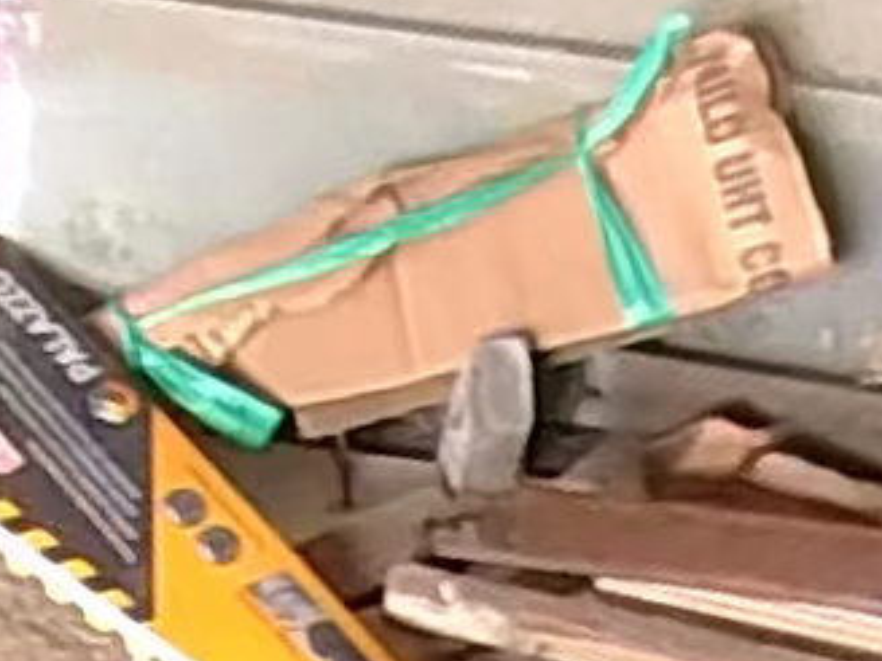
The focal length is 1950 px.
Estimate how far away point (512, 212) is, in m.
0.723
